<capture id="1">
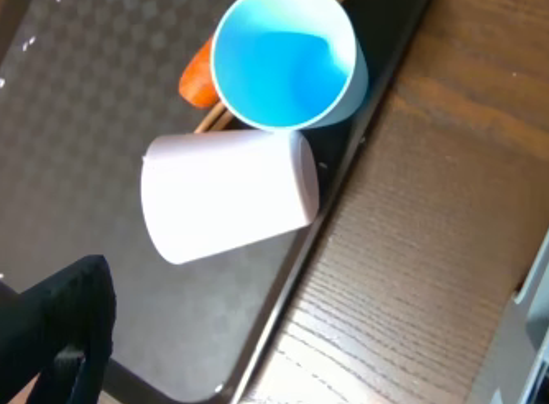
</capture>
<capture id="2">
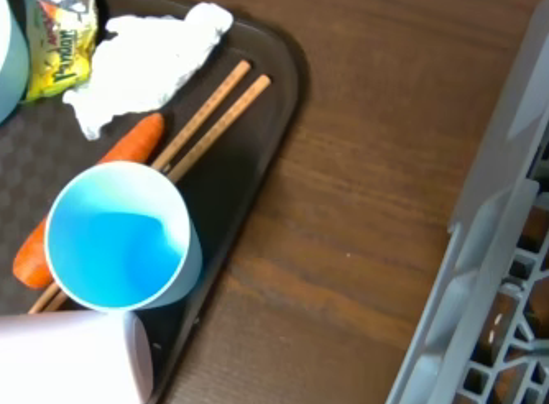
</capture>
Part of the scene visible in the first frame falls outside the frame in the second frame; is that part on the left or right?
Left
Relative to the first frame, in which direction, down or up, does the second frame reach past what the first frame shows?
Up
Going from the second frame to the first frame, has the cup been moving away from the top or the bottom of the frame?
The bottom
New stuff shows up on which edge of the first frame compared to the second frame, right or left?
Left
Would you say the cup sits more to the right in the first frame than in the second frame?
Yes
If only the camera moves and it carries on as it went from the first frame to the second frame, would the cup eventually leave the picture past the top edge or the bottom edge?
The bottom edge
